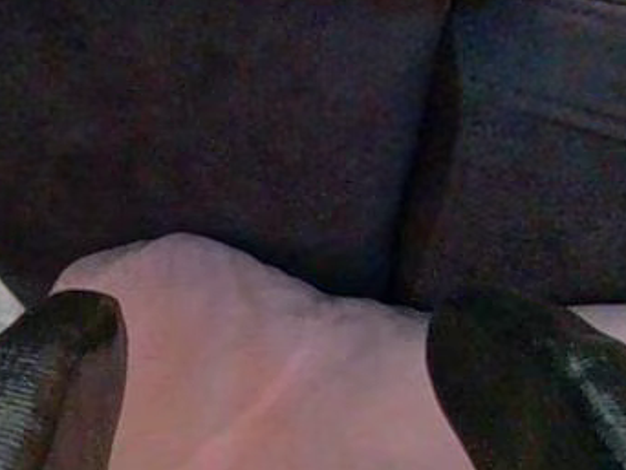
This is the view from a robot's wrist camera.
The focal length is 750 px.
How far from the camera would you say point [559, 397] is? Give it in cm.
Approx. 7.4 centimetres
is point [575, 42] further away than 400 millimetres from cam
No
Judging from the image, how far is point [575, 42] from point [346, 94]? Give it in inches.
Approx. 3.2 inches
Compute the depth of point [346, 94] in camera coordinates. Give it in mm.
Approx. 282 millimetres
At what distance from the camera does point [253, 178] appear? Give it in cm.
Approx. 31.5 centimetres
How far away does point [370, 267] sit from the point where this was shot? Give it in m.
Approx. 0.364 metres
